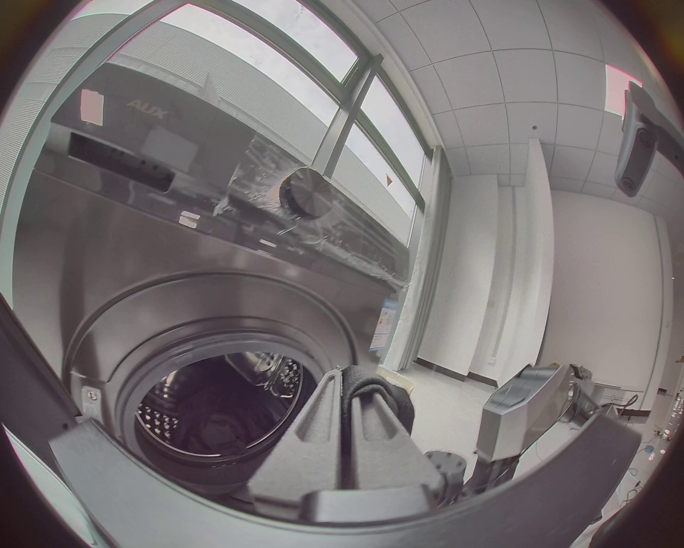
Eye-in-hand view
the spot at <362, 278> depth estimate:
28.8 cm.
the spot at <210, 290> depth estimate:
15.1 cm.
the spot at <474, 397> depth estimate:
139.4 cm.
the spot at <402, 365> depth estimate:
184.6 cm.
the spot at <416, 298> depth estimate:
183.3 cm.
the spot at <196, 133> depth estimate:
10.9 cm.
